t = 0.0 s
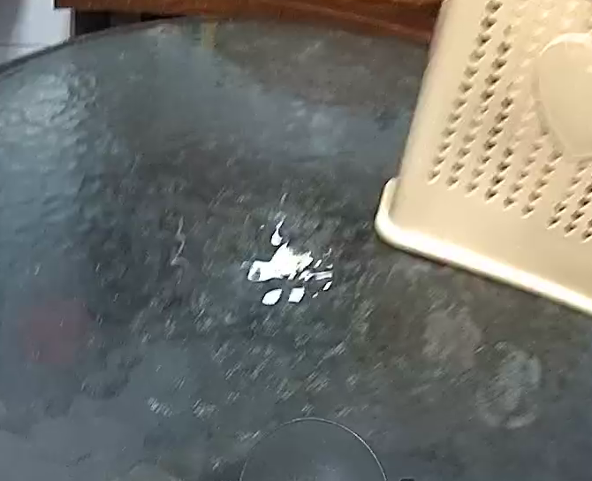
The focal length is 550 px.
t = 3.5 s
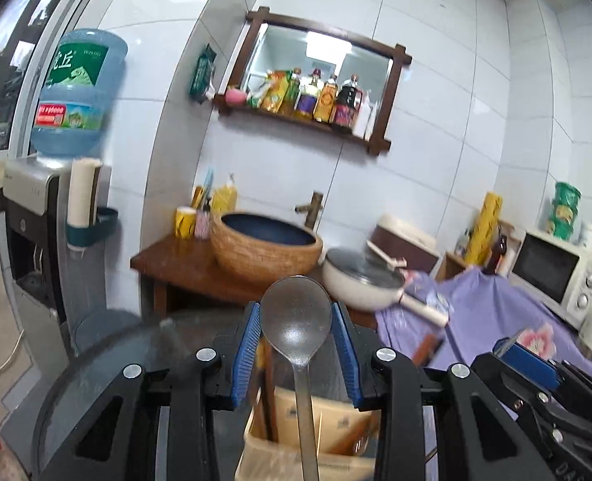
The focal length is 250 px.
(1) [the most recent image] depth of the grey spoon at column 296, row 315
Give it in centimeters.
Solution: 12.4 cm
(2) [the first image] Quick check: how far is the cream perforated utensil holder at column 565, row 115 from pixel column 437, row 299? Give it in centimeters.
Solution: 9.6 cm
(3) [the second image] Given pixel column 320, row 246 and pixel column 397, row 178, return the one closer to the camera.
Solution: Pixel column 320, row 246
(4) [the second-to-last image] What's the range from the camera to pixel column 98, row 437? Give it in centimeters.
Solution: 14.7 cm
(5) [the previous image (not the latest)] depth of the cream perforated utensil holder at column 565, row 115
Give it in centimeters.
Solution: 19.4 cm
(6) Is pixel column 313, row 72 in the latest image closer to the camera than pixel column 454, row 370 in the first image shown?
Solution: No
